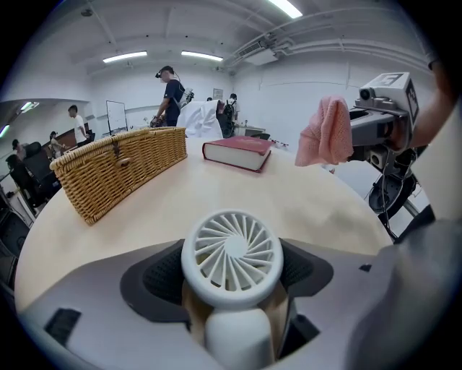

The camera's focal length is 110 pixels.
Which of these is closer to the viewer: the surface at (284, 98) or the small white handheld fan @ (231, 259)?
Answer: the small white handheld fan @ (231, 259)
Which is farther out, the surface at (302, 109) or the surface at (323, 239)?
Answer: the surface at (302, 109)
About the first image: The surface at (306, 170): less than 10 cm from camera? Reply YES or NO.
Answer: NO
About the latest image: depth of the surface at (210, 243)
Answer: approx. 9.1 cm
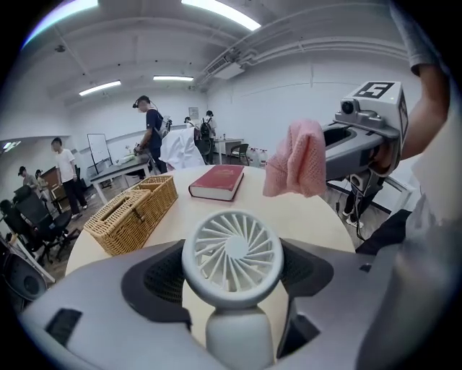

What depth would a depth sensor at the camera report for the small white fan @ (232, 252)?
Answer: approx. 7.6 cm
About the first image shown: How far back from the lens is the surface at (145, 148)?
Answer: approx. 17.2 cm
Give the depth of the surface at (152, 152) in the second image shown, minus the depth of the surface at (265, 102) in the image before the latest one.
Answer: -130.6 cm
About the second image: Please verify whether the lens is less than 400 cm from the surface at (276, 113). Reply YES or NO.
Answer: YES
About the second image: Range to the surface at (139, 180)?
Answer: approx. 226.4 cm
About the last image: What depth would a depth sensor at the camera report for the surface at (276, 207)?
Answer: approx. 34.7 cm
